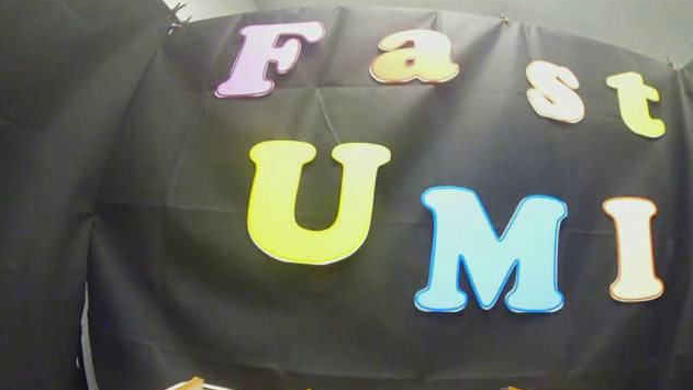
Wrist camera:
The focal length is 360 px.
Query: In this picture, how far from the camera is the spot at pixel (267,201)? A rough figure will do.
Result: 782 mm
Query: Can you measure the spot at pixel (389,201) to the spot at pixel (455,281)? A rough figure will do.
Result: 235 mm
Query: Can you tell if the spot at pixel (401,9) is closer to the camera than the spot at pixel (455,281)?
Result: No
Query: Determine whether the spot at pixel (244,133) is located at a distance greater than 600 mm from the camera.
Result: Yes
